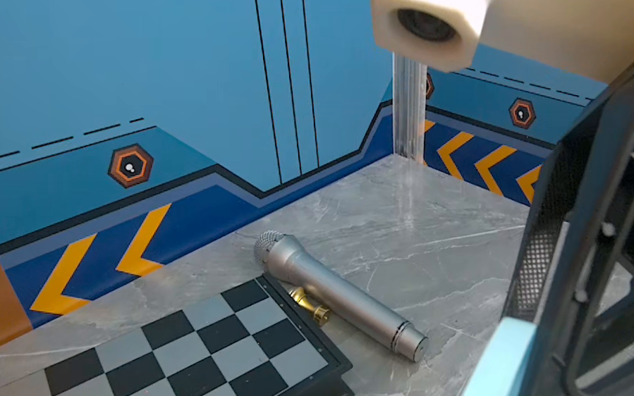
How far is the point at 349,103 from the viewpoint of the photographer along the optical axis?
78.5cm

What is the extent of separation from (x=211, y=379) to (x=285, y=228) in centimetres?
27.5

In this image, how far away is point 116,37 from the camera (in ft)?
1.80

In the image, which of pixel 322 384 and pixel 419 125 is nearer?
pixel 322 384

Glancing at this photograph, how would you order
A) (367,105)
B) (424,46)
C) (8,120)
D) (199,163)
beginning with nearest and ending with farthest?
(424,46) → (8,120) → (199,163) → (367,105)

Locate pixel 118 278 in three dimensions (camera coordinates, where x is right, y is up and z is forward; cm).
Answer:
(-21.9, -9.0, 62.8)

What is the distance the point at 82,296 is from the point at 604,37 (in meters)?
0.61

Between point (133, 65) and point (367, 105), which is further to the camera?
point (367, 105)

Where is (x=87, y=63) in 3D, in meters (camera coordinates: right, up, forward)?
(-0.210, 0.121, 0.541)

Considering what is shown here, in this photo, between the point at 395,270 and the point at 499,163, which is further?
the point at 499,163

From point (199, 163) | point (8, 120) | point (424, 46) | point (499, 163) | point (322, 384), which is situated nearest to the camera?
point (424, 46)

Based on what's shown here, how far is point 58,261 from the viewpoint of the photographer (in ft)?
1.91

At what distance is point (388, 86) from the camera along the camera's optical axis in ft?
2.72

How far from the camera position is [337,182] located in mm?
772

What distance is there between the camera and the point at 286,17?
0.66m

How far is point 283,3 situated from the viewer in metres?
0.65

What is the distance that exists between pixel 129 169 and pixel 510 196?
548 millimetres

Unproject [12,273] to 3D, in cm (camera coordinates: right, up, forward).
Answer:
(-28.7, -7.2, 55.8)

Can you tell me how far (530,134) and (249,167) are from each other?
1.384 feet

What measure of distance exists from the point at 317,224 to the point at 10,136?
32.1 centimetres

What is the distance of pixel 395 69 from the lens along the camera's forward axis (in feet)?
2.70

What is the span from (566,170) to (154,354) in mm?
397

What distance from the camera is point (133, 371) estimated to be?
0.43m
